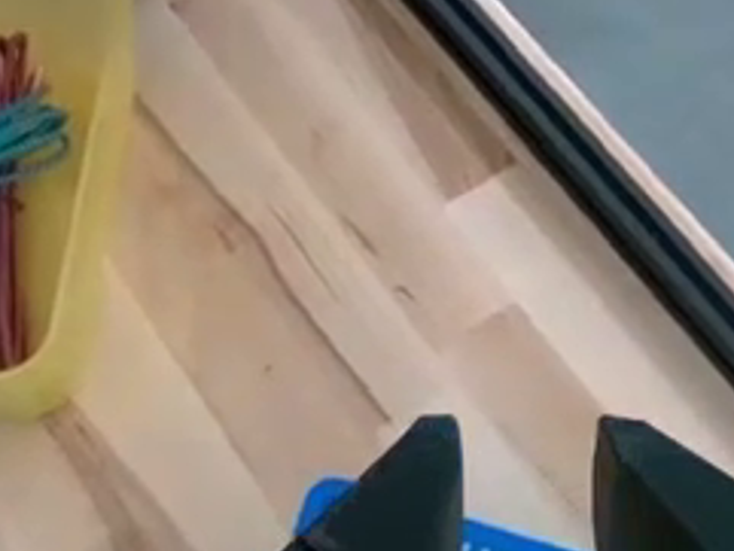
**Question:** Work out how far the point at (470, 543) is from the point at (571, 339). I need it in centimeters.
**Answer:** 11.8

**Question:** Work out how far the point at (625, 519) is from the point at (656, 19). I need it in centimeters.
**Answer:** 161.5

**Question:** Work out how far the point at (342, 382) is from the point at (236, 369). I need it in centimeters.
**Answer:** 4.3

**Question:** By how much does the camera's distance to the point at (571, 339) exceed its distance to the point at (470, 543) (centimeters)?
**Answer:** 8.6

**Question:** Is the point at (339, 232) at less than 100 cm from the camera?
**Answer:** yes

**Question:** please estimate depth for the point at (656, 19)
I need it in centimeters.
**Answer:** 158.3

**Question:** How far into the scene is the point at (625, 519), counting from the camera (centimeters)?
**Answer:** 9.2

